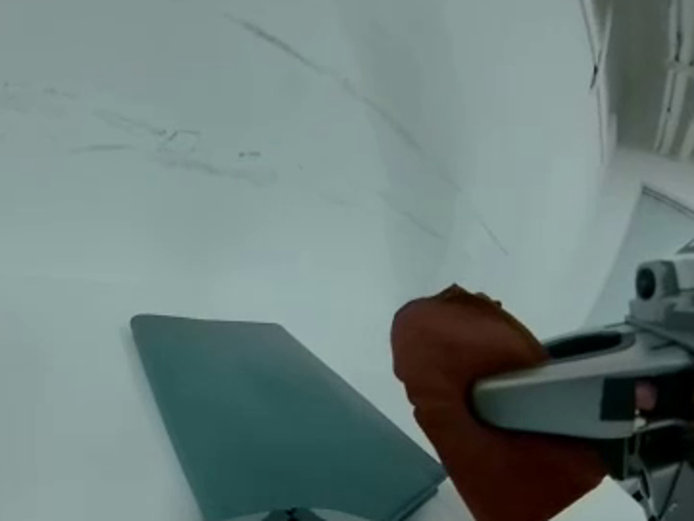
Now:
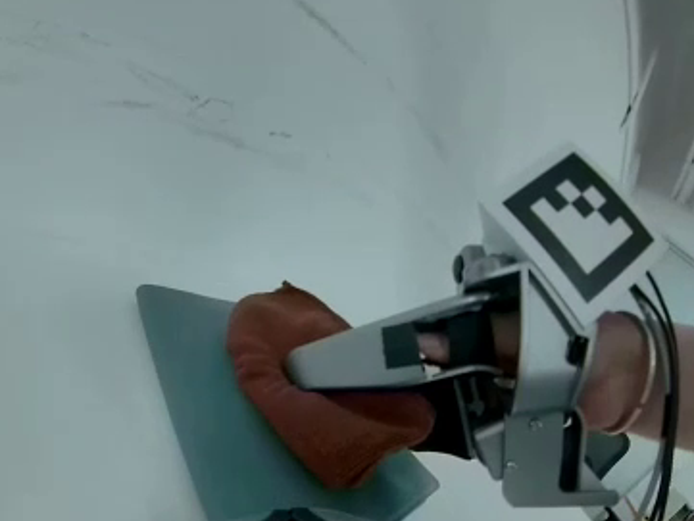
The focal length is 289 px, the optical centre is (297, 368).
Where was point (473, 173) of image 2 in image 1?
[448, 164]
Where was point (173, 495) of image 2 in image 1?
[172, 503]
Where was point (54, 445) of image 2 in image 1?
[58, 466]
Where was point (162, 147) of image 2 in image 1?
[139, 183]
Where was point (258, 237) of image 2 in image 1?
[243, 256]
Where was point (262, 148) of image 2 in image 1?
[234, 171]
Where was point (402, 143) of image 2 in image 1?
[371, 145]
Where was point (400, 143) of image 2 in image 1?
[369, 145]
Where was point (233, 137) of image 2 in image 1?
[205, 165]
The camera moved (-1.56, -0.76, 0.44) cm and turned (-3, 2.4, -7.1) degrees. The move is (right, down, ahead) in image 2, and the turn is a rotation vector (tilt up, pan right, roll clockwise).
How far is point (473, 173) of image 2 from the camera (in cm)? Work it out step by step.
Same point in image 1: (448, 164)
Lens distortion: too large to triangulate
Depth by eye ≈ 43.4 cm
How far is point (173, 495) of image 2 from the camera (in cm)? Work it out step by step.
Same point in image 1: (172, 503)
Lens distortion: too large to triangulate
Depth by eye ≈ 11.9 cm
